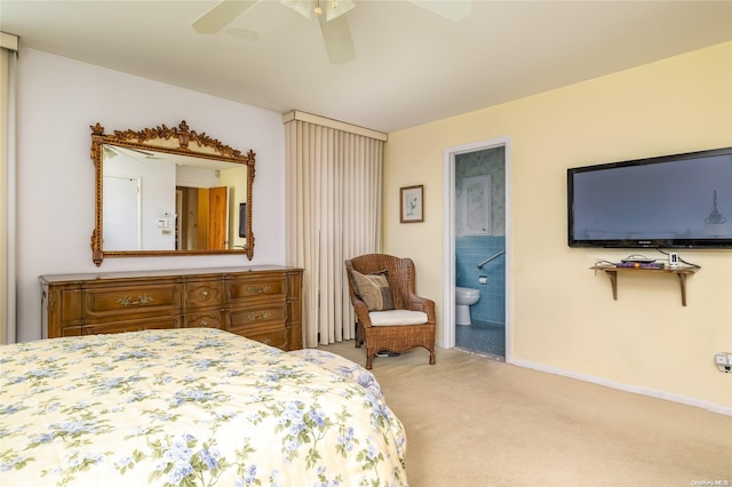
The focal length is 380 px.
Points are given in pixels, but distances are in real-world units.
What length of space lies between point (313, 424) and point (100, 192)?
2.78 meters

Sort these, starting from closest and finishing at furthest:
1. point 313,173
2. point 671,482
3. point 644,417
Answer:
1. point 671,482
2. point 644,417
3. point 313,173

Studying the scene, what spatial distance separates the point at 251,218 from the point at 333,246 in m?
0.97

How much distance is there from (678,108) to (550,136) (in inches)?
34.5

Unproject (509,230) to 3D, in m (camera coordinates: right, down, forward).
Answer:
(1.35, -0.12, 3.63)

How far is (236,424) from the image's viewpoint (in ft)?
3.09

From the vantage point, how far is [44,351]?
1507 millimetres

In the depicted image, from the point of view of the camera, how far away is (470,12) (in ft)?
7.14

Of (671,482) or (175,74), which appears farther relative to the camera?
(175,74)

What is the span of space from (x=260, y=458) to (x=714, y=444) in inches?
101

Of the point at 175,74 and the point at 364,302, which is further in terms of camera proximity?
the point at 364,302

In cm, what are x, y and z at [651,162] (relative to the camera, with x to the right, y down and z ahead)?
(204, -58, 275)

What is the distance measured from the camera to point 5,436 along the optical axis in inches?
33.3

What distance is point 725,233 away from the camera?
247 centimetres

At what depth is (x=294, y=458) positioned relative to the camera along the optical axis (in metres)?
0.97

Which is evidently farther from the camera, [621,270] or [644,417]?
[621,270]

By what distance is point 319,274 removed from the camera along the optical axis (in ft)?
13.8

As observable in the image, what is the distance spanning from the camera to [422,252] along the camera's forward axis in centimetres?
440

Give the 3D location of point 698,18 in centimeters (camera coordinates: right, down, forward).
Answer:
(194, -132, 225)

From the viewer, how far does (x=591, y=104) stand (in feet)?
10.2

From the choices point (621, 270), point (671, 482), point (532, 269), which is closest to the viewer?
point (671, 482)

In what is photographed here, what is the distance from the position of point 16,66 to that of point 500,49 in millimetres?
3230

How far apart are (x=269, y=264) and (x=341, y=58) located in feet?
7.59
